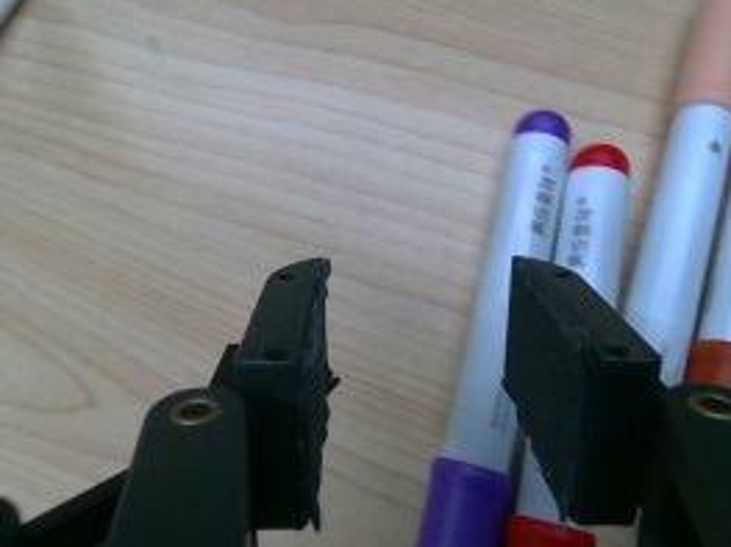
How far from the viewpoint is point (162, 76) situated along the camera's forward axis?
7.06 inches

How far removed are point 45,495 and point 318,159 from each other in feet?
0.354

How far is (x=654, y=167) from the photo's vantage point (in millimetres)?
159

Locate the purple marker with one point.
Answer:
[501, 334]

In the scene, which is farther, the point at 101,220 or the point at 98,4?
the point at 98,4

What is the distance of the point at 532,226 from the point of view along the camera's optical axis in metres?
0.142

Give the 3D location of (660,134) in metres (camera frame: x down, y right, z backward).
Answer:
(-0.038, 0.080, -0.162)

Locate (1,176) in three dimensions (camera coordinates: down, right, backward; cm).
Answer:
(-2.8, -10.5, -17.2)

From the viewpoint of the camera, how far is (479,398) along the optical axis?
0.134m

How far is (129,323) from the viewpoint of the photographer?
156mm

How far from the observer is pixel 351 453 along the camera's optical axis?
5.59 inches

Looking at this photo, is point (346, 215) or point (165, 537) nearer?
point (165, 537)

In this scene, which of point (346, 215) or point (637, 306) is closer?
point (637, 306)

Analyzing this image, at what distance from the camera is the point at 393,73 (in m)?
0.174

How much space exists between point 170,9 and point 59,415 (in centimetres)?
12.5

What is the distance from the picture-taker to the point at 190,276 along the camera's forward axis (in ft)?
0.520

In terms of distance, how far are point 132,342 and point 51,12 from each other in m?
0.115

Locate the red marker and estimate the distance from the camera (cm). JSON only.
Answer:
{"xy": [576, 251], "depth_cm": 13.8}

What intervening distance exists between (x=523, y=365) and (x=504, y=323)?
0.048 meters
